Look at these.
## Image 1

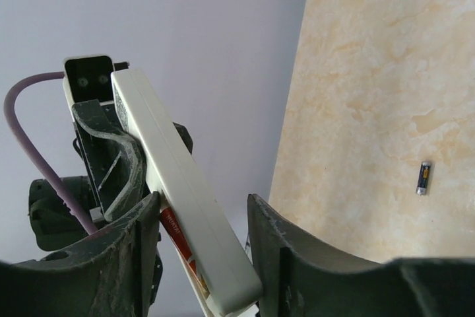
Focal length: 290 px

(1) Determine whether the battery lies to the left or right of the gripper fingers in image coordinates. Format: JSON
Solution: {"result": "right"}
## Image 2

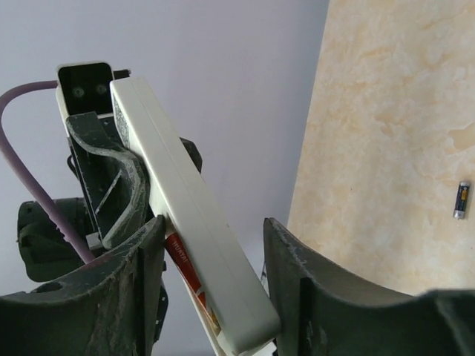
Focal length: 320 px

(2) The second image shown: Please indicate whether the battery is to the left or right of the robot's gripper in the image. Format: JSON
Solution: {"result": "right"}
